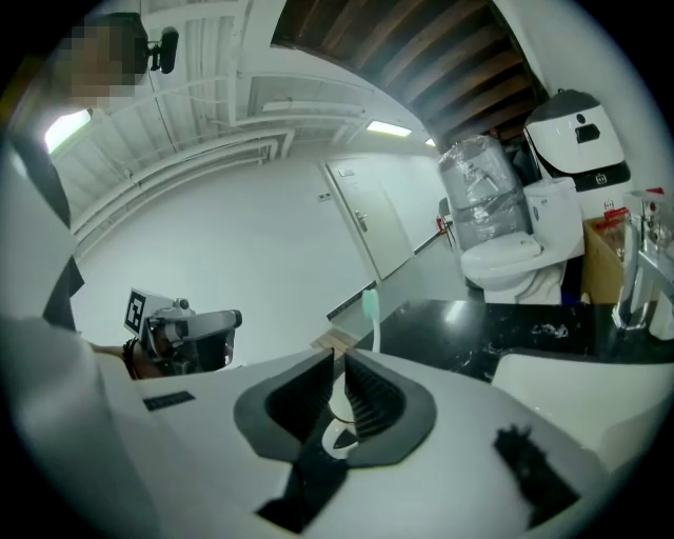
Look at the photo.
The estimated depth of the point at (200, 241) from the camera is 1.42 m.
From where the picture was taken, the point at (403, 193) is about 2.95 m away.
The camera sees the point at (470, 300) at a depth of 1.07 m.
